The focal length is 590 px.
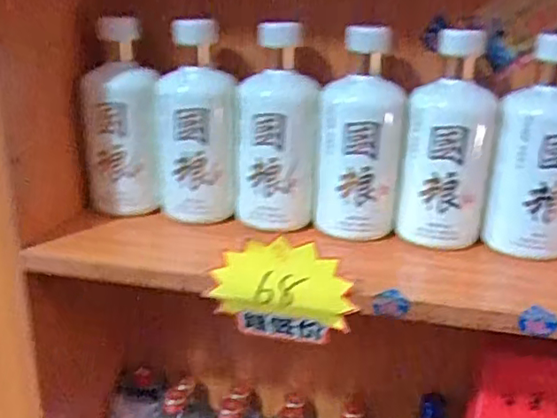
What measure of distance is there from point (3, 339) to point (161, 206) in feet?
0.700

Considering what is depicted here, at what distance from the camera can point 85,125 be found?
58.2 centimetres

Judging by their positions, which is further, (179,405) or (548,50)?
(179,405)

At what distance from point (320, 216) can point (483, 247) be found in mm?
158

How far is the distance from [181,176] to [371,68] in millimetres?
213

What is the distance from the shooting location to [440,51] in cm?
54.1

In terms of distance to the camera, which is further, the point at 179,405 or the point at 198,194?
the point at 179,405

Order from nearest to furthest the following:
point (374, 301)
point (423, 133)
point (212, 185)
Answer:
point (374, 301) < point (423, 133) < point (212, 185)

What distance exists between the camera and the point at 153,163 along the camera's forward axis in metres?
0.593

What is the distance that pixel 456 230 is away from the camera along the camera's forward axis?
0.552 meters

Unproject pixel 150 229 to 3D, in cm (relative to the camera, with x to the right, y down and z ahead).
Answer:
(-12.7, 2.1, 58.7)

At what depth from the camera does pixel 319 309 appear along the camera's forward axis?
0.484 meters

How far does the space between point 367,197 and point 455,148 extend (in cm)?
9.2

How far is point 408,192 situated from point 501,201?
8.3 centimetres

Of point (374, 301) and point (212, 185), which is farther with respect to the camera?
point (212, 185)

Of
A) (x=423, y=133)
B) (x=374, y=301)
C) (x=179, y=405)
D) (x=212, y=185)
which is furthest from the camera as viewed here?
(x=179, y=405)

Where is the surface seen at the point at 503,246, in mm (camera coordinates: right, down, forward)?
(208, 35, 543)

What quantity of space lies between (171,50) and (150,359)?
1.247 feet

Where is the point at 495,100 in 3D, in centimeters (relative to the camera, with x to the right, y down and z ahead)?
(20.2, -10.1, 54.7)

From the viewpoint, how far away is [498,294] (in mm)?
483

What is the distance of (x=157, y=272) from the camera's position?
19.74 inches

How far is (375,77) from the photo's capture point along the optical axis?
1.785 feet

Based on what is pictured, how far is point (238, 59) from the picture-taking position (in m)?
0.640
